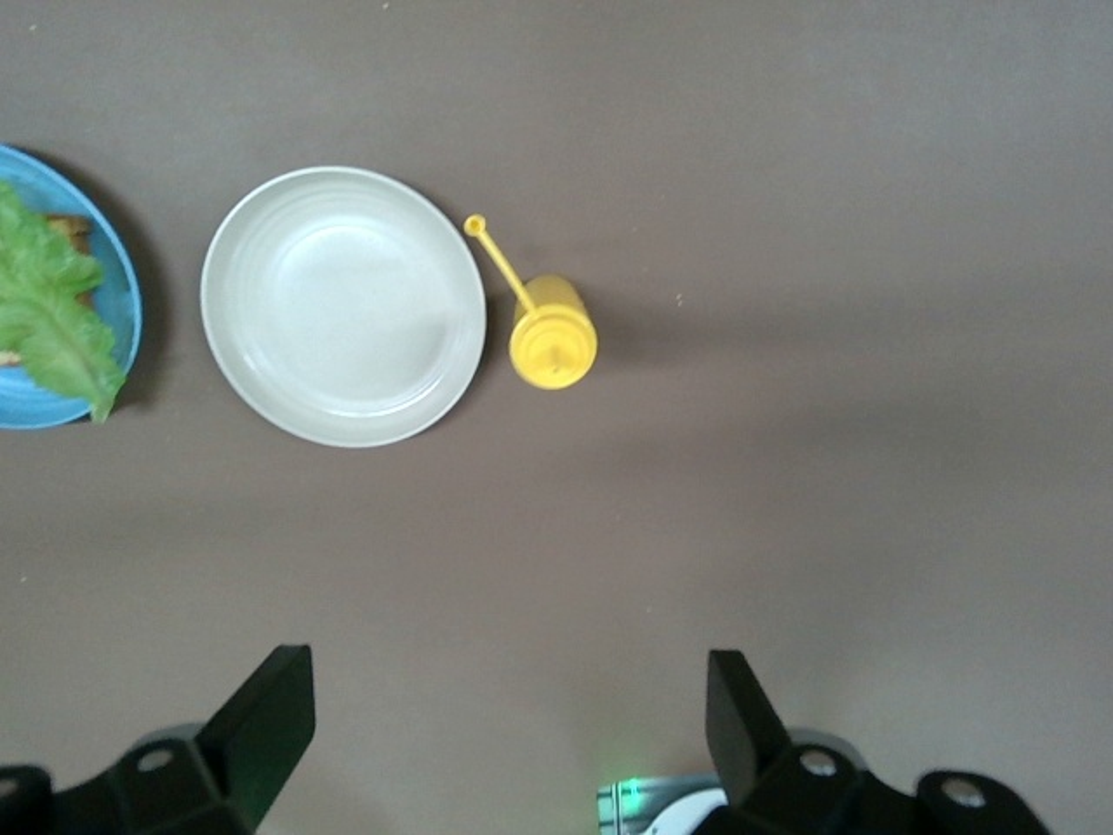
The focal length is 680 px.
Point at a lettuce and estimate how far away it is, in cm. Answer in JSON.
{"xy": [59, 338], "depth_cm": 46.1}
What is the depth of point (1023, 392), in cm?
54.8
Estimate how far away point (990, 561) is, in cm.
60.0
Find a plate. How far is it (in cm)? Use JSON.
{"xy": [345, 312], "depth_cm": 49.8}
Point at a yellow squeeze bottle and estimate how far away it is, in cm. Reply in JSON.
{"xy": [553, 343], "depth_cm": 36.1}
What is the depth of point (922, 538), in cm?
58.8
